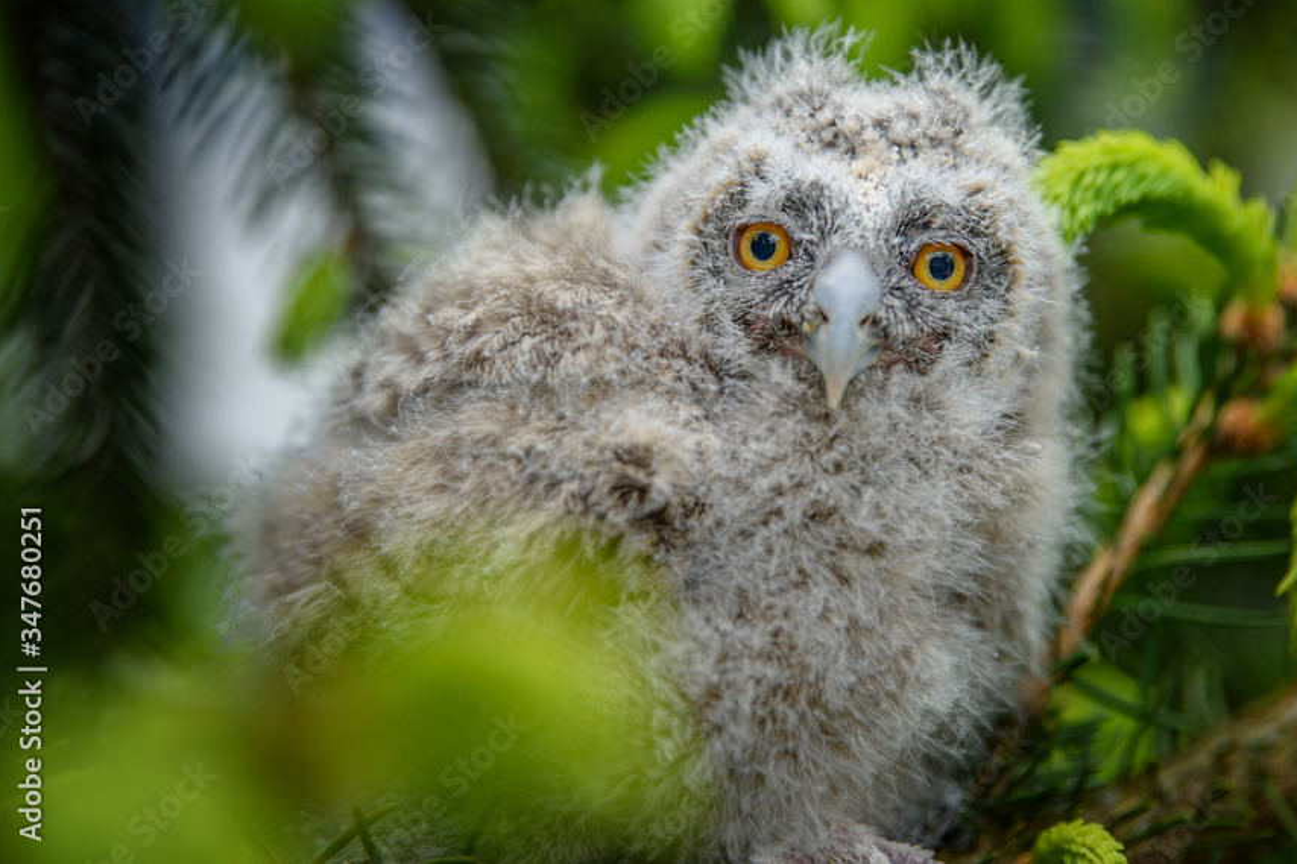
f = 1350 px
- Depth to the brown branch at [1110, 573], please. A rough figure will do.
- 25 cm
